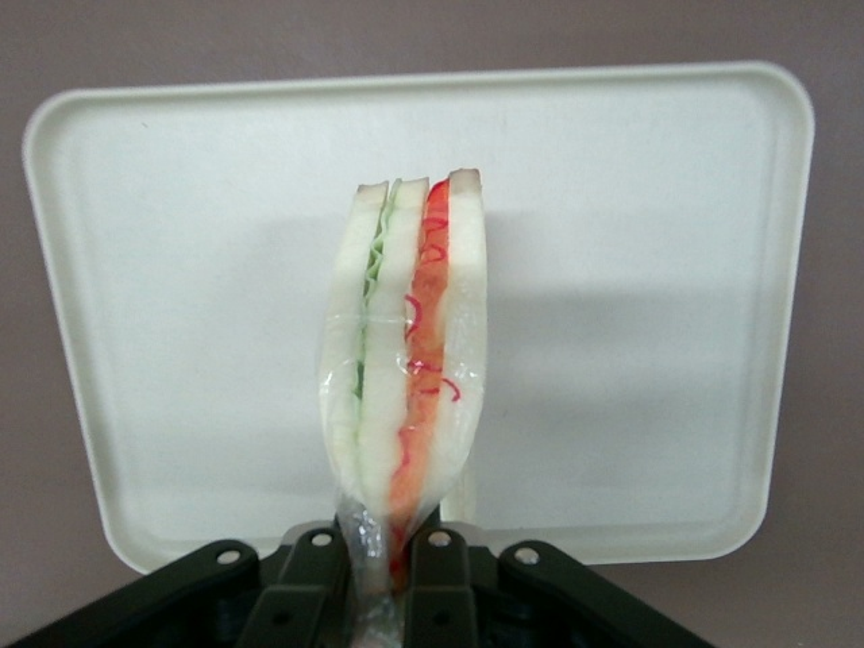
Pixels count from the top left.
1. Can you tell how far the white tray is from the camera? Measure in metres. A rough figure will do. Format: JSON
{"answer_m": 0.27}
